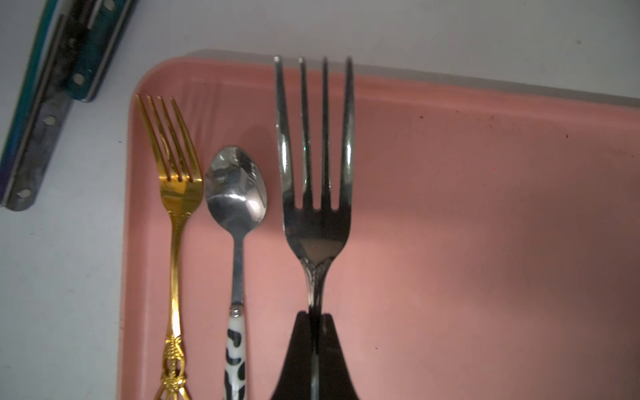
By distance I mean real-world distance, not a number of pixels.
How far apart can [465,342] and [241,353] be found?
158 millimetres

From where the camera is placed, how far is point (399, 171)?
0.500 ft

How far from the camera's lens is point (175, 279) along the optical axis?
0.488 feet

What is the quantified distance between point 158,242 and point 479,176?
222 mm

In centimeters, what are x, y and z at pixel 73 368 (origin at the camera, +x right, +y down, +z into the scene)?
(-16.4, 11.0, 15.1)

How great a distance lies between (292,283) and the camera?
0.502ft

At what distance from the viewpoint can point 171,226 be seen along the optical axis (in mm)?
148

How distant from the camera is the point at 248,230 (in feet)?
0.481

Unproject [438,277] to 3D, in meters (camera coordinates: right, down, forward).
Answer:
(0.086, 0.054, 0.158)

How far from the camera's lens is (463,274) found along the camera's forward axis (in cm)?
15.8

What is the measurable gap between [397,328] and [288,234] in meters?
0.120

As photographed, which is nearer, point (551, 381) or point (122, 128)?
point (122, 128)

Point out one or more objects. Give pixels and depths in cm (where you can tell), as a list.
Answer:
- silver fork [317, 230]
- cow-print spoon [236, 194]: 13.6 cm
- pink tray [450, 207]: 15.5 cm

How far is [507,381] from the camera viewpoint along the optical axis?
164mm

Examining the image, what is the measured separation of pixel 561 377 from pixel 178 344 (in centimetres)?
27.7

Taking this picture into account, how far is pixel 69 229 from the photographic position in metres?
0.147
